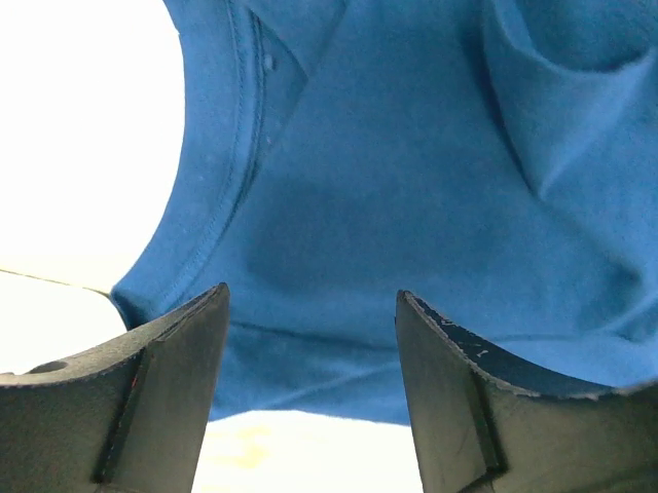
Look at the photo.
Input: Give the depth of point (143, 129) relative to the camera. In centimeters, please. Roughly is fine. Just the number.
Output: 14
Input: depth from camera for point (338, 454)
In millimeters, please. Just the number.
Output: 251
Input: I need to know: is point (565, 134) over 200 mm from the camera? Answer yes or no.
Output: no
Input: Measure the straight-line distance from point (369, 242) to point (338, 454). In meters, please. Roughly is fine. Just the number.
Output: 0.16
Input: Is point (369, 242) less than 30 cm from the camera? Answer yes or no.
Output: yes
